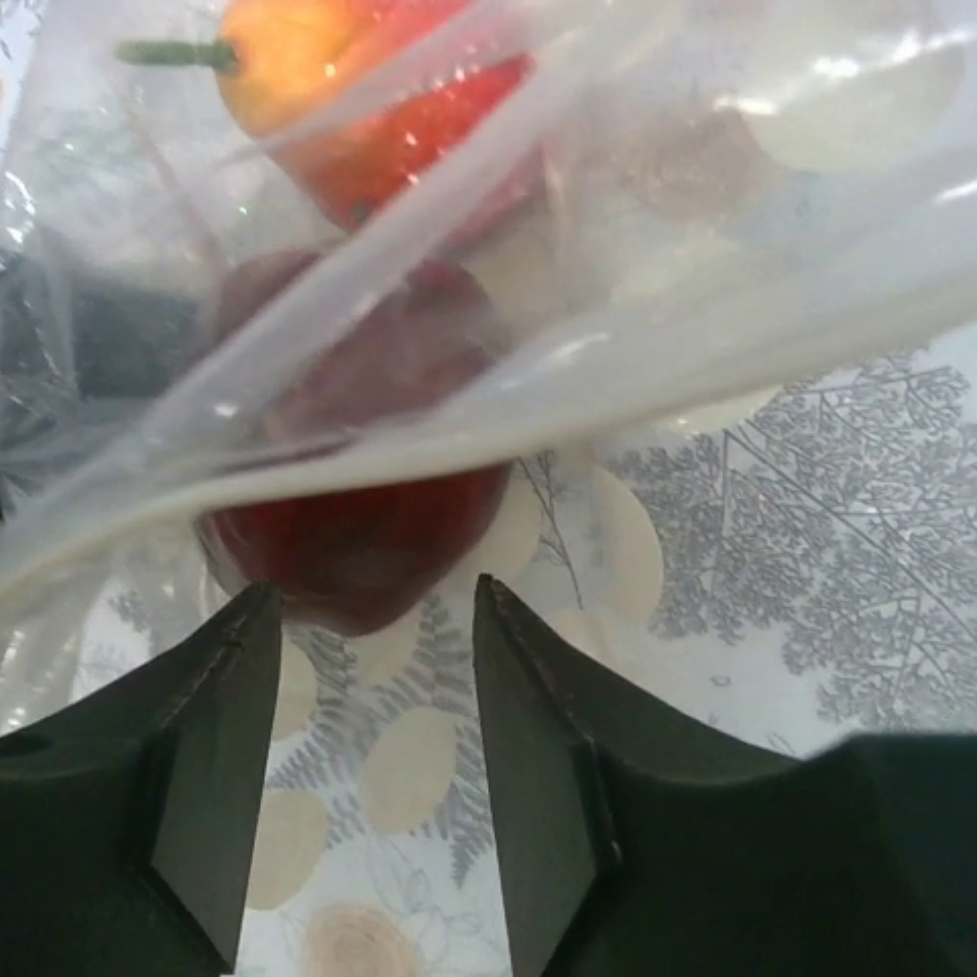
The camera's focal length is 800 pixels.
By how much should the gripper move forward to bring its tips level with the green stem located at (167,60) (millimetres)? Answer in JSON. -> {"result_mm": 173}
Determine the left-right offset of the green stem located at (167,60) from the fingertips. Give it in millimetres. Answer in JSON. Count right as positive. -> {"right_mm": -64}
